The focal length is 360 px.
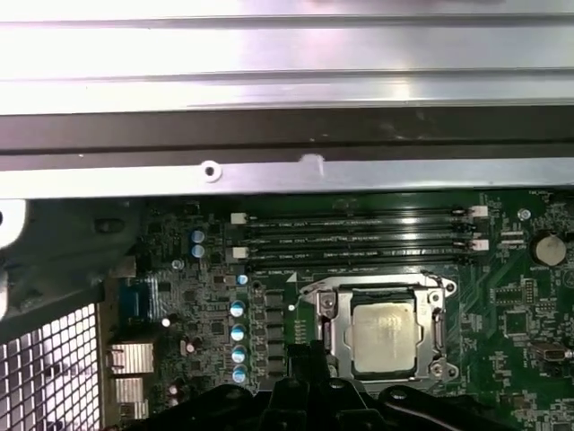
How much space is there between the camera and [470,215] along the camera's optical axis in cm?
21.8

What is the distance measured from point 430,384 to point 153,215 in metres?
0.21

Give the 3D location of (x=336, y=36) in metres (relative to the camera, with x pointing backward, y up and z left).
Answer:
(-0.253, 0.130, -0.037)

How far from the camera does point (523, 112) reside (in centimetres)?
8.0

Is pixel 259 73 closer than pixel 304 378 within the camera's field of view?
No

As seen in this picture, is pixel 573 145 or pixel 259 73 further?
pixel 259 73

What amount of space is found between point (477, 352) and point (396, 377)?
58mm

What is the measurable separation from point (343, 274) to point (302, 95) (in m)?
0.13

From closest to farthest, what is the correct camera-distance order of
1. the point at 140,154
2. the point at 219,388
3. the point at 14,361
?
the point at 140,154
the point at 219,388
the point at 14,361

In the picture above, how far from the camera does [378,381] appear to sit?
0.736 ft

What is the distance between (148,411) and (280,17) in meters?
0.27

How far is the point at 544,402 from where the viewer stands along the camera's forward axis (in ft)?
0.77

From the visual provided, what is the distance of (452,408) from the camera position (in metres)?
0.10

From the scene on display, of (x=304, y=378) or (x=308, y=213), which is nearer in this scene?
(x=304, y=378)

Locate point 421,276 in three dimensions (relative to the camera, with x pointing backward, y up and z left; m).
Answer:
(-0.230, -0.037, -0.088)

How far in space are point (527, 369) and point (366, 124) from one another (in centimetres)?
24.4

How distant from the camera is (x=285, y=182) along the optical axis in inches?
3.14

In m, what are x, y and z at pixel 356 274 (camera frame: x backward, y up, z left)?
(-0.229, -0.035, -0.046)

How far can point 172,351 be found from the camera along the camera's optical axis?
8.87 inches

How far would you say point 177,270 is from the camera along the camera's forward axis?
22.6 cm

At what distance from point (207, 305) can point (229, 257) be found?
0.115 ft

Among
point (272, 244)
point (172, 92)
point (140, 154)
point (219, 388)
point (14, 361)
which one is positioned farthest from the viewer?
point (172, 92)

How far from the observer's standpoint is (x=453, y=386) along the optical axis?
9.14 inches
